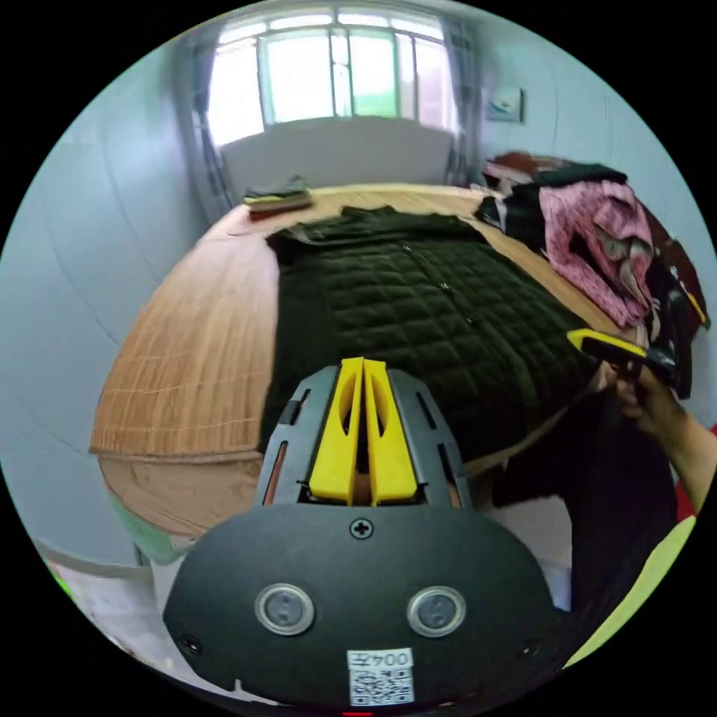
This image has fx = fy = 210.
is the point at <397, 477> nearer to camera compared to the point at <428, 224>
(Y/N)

Y

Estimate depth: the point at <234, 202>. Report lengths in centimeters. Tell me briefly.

Somewhere near 130.2 centimeters.

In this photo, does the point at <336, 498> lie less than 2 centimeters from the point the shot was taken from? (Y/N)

N

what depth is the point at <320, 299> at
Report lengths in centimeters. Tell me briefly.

29.4 centimeters from the camera.

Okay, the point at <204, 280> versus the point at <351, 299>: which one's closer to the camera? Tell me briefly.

Pretty sure it's the point at <351, 299>.

